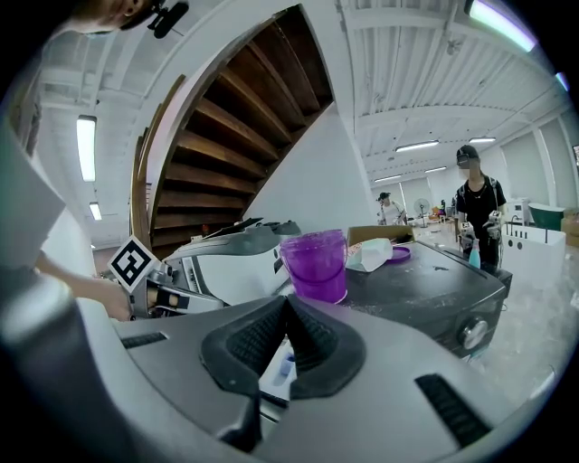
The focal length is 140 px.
Query: Of pixel (270, 158) and the bucket @ (315, 263), which is a longer way from the camera? Tell me briefly.
Result: Pixel (270, 158) is farther.
Query: Let me know the depth of pixel (240, 157). Tell me briefly.
Result: The depth is 1.33 m.
Query: Guess how far pixel (369, 174) is from the lens. Tell me briefly.
Result: The depth is 3.74 m.
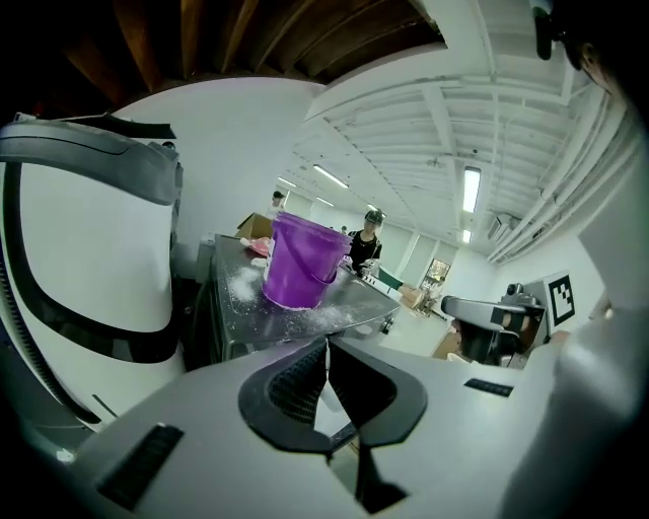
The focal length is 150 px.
Query: Of pixel (339, 343) and pixel (418, 318), which is a longer way from the camera? Tell me briefly.
Result: Pixel (418, 318) is farther.
Query: Let me know the depth of pixel (350, 131). Tell me briefly.
Result: The depth is 2.00 m.
Query: Guess how far pixel (460, 216) is from the lens. Tell me briefly.
Result: The depth is 2.62 m.
